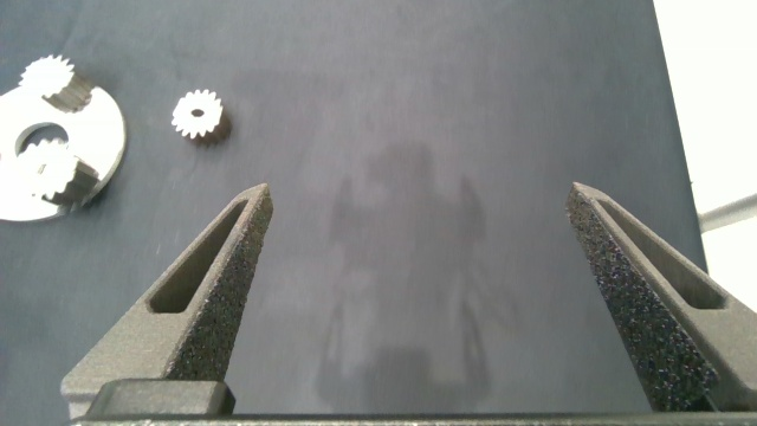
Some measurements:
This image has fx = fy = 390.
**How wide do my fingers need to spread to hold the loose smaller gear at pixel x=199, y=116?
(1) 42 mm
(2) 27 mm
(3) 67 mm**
1

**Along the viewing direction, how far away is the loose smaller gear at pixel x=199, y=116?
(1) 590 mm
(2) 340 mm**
2

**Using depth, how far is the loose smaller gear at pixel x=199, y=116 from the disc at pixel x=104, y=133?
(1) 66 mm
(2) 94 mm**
2

